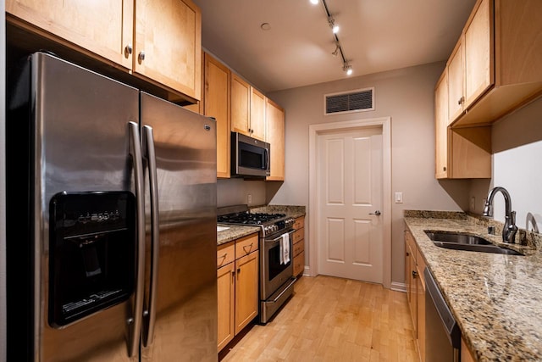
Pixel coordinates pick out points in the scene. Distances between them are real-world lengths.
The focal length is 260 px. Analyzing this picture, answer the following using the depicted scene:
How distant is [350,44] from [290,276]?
2.56 metres

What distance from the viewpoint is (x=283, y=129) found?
3.74m

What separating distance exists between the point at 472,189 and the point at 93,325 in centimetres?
341

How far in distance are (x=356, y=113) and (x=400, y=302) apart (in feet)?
7.63

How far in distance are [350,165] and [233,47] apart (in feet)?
6.86

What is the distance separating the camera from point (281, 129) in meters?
3.69

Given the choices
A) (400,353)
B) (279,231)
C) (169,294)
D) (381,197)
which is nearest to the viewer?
(169,294)

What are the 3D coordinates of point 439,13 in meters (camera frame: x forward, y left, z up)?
(2.13, -1.38, 1.38)

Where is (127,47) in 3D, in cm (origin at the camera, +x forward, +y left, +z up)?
(126, 70, 65)

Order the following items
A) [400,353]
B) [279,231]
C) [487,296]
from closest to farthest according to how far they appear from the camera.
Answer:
[487,296] < [400,353] < [279,231]

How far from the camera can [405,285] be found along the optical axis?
10.3 ft

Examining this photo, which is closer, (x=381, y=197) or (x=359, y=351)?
(x=359, y=351)

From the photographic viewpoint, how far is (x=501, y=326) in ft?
2.25

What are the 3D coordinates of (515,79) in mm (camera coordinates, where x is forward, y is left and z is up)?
(1289, -1218, 507)

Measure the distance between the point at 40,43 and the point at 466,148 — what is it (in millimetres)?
3000

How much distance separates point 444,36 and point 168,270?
3048 millimetres

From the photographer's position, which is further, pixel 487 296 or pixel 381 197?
pixel 381 197

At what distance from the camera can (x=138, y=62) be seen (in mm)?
1311

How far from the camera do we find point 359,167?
3.51 m

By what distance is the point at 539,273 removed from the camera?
1138 millimetres

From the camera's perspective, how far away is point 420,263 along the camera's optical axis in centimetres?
167

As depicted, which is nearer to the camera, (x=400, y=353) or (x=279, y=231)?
(x=400, y=353)

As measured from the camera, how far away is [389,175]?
3.22m
